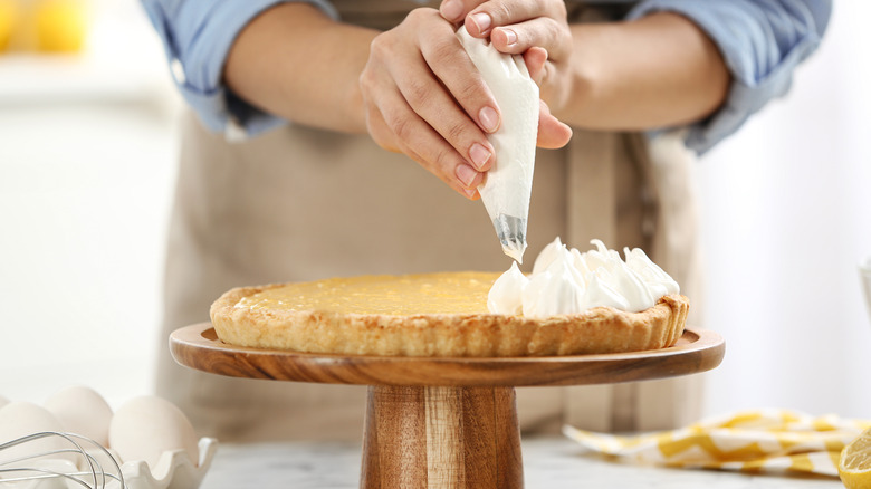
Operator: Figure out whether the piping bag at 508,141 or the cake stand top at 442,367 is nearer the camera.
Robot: The cake stand top is nearer the lens.
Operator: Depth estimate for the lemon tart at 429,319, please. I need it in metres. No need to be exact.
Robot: Maybe 0.70m.
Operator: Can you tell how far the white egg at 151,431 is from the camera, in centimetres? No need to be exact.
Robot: Somewhere near 82cm.
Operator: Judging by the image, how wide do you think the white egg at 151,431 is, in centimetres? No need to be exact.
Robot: I'd estimate 4cm.
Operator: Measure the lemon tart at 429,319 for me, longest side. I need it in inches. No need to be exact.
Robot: About 9in.
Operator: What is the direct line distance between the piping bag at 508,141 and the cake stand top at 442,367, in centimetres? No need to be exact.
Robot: Somewhere around 16cm.
